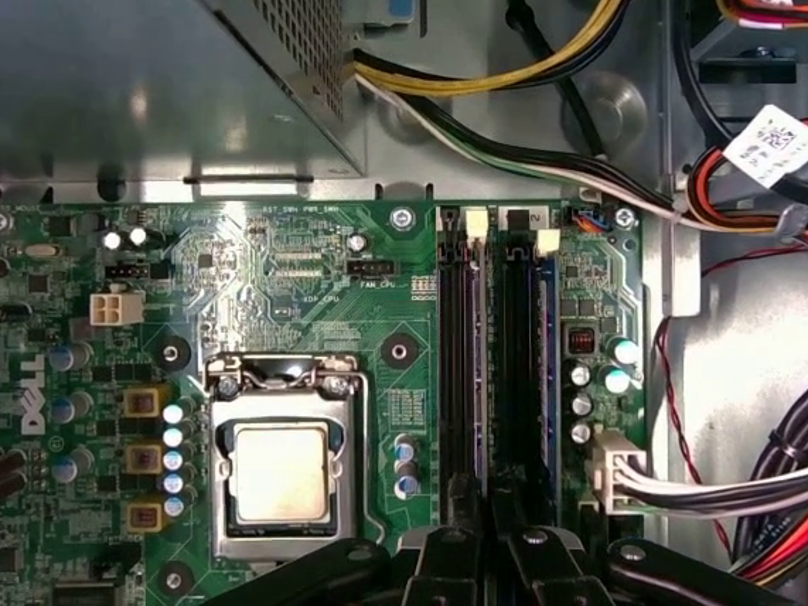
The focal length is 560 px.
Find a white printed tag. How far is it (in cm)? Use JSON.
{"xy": [778, 142], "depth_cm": 11.0}
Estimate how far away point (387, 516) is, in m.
0.183
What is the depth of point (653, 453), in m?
0.191
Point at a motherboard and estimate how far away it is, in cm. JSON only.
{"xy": [244, 385], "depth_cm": 18.0}
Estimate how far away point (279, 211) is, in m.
0.184
